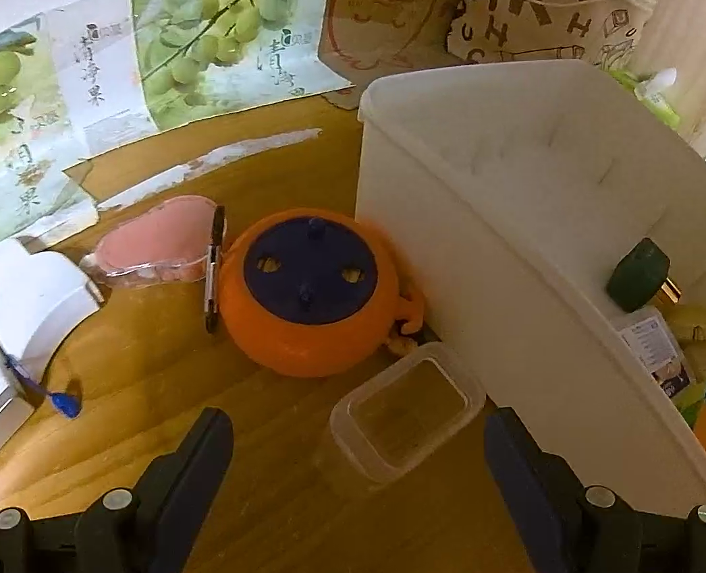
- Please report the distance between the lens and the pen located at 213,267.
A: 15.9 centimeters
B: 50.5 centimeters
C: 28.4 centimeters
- A: 15.9 centimeters
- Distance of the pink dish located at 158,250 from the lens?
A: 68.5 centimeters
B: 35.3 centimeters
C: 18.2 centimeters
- C: 18.2 centimeters
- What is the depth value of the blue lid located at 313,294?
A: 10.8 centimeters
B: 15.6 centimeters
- B: 15.6 centimeters
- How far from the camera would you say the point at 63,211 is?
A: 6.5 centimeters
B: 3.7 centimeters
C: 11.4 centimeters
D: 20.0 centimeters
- D: 20.0 centimeters
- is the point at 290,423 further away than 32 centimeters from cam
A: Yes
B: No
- B: No
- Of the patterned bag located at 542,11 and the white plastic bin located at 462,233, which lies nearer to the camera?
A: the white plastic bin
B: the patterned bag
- A: the white plastic bin
